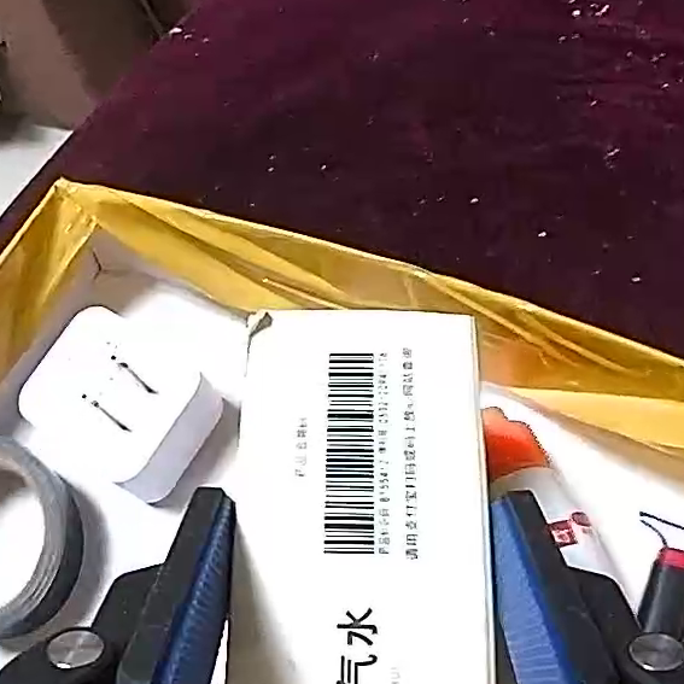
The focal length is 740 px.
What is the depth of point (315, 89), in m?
0.273
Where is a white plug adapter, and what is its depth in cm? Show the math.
Location: (123, 402)
Edge pixels: (81, 464), (169, 331)
Apparent size = √((169 − 81)² + (464 − 331)²) = 159 px
Physical size ≈ 4.3 cm
Depth = focal length × physical size / apparent size = 740 × 4.3 / 159 = 20.0 cm
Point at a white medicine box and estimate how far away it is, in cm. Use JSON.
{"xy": [358, 607], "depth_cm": 10.5}
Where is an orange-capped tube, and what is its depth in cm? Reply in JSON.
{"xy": [527, 462], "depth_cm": 17.2}
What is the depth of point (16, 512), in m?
0.199
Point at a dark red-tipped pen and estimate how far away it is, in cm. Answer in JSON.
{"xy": [666, 589], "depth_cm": 15.2}
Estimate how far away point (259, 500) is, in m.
0.115
